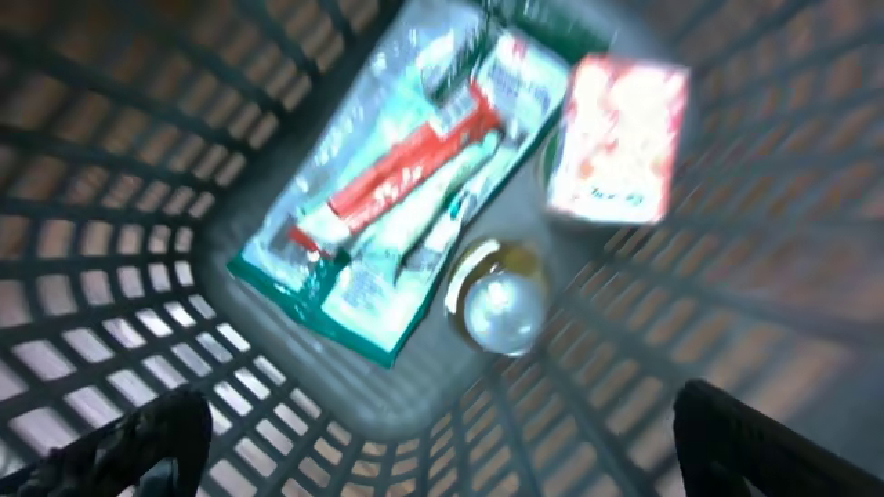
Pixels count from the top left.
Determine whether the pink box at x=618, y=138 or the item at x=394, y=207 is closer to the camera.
the pink box
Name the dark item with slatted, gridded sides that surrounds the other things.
A plastic basket
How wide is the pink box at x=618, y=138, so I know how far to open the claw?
0.057 metres
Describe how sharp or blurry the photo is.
The photo is blurry overall, especially toward the right side.
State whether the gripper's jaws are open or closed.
The gripper's jaws are open, set wide apart.
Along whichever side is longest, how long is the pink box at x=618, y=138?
0.080 metres
